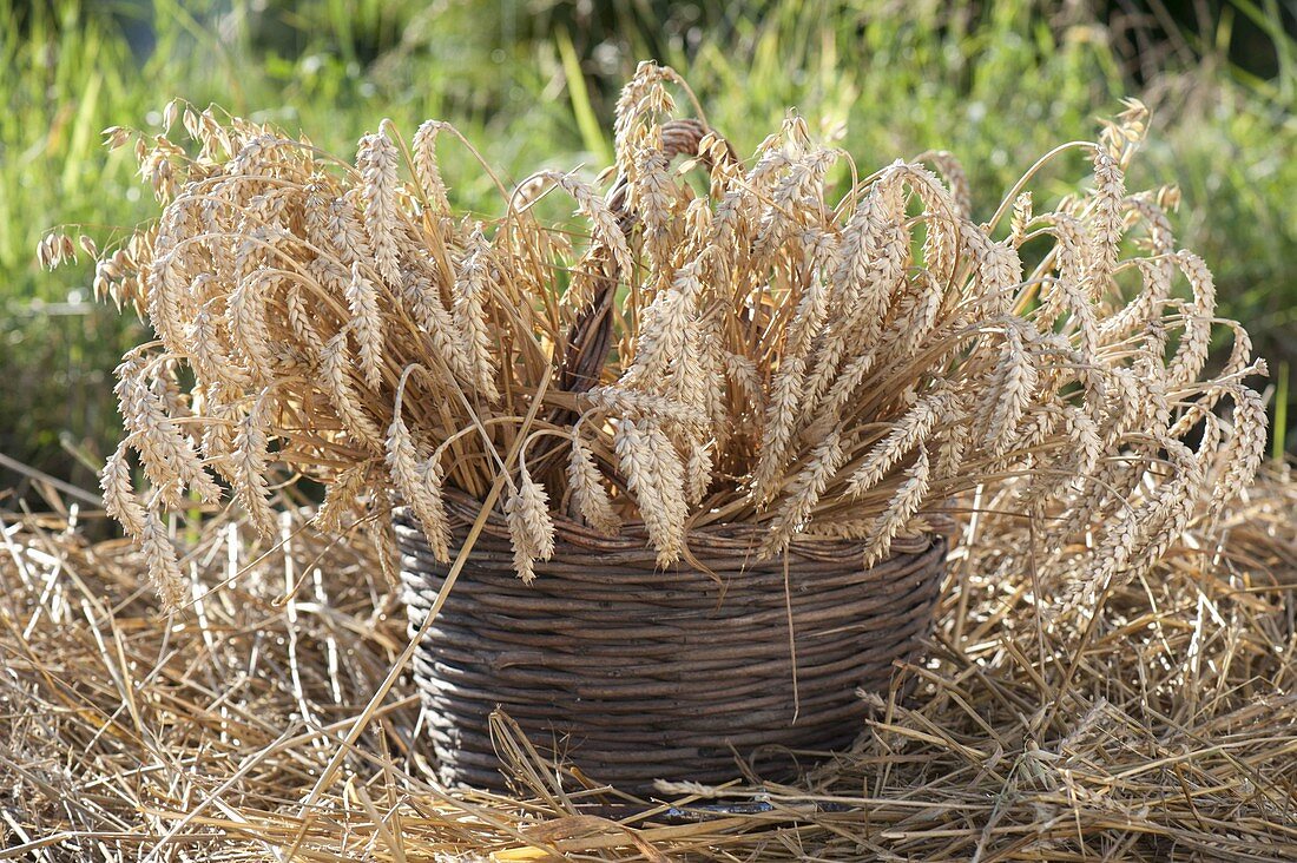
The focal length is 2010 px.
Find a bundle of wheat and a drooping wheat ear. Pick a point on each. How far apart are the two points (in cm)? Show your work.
Bundle of wheat: at (669, 346), depth: about 117.2 cm
Drooping wheat ear: at (416, 480), depth: about 117.9 cm
Gap in the image plane: about 16.7 cm
Depth gap = 117.9 - 117.2 = 0.7 cm
Total distance = sqrt(gap in the image plane^2 + depth gap^2) = sqrt(16.7^2 + 0.7^2) = 16.7 cm
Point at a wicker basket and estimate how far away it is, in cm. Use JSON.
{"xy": [660, 651], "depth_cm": 129.8}
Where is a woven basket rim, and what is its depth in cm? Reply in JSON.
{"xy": [697, 537], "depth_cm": 126.9}
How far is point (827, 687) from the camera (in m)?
1.35
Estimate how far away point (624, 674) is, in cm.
130.9
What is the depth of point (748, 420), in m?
1.29
